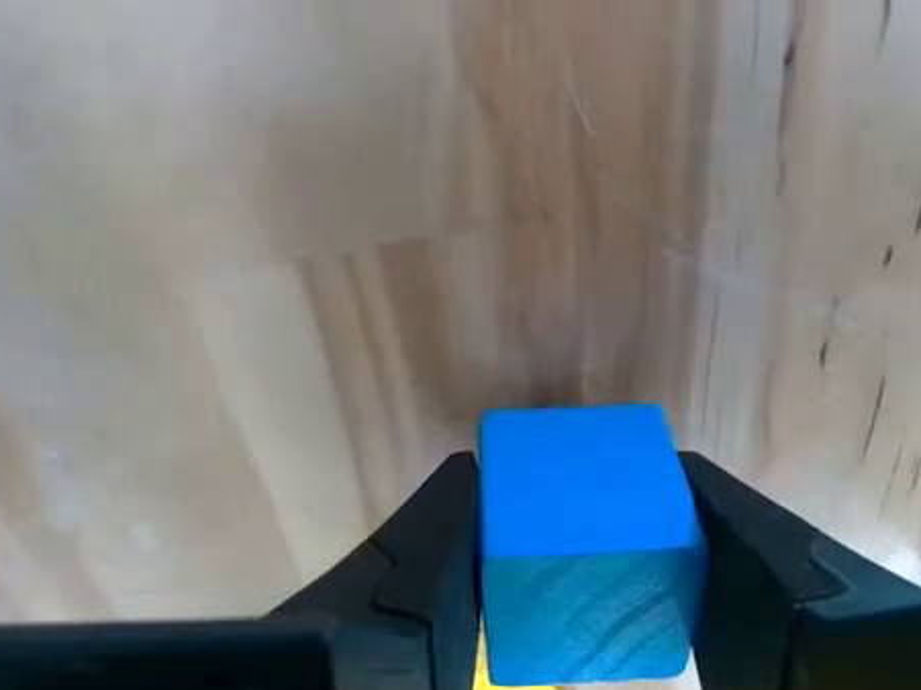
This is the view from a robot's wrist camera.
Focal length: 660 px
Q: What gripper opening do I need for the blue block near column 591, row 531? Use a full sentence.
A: The blue block near column 591, row 531 is roughly 2.8 centimeters across.
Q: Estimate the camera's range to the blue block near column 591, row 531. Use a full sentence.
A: The estimated depth of the blue block near column 591, row 531 from the camera is 8.3 centimeters.
